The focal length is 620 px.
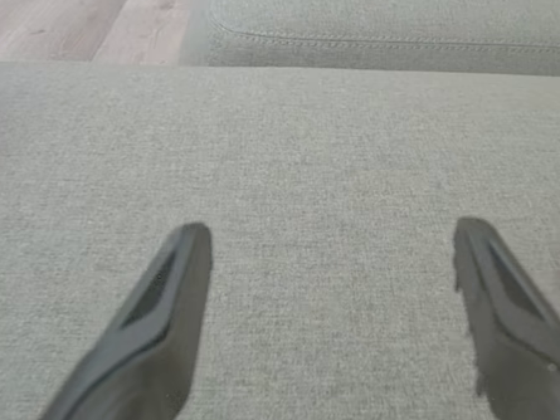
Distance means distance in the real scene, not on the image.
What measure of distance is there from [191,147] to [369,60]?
295 millimetres

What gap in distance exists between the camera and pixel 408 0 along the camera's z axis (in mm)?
588

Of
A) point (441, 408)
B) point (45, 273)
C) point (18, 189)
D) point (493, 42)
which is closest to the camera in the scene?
point (441, 408)

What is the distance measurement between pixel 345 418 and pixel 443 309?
5.9 centimetres

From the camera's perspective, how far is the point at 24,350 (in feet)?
0.717

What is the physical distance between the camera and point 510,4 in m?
0.588

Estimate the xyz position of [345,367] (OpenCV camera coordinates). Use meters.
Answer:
(0.023, 0.054, 0.210)

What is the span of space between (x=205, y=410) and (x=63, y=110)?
226mm

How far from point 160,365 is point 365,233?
190 mm

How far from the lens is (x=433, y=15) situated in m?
0.574

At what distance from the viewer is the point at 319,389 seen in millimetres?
204

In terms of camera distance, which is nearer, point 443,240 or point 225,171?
point 443,240

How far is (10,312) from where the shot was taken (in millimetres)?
232

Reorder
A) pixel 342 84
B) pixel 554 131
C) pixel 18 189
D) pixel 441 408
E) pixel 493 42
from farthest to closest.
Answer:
pixel 493 42, pixel 342 84, pixel 554 131, pixel 18 189, pixel 441 408

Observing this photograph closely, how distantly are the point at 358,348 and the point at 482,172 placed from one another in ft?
0.428

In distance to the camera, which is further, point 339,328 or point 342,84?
point 342,84

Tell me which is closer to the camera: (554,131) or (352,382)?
(352,382)

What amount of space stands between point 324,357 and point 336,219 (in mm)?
75

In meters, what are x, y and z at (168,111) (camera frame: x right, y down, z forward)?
(-0.064, -0.057, 0.358)

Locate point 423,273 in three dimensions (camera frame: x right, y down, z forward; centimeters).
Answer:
(5.8, 2.5, 24.3)

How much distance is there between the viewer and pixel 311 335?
22.1 cm

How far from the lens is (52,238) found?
26.4 cm

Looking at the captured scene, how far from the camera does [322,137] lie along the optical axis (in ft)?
1.077
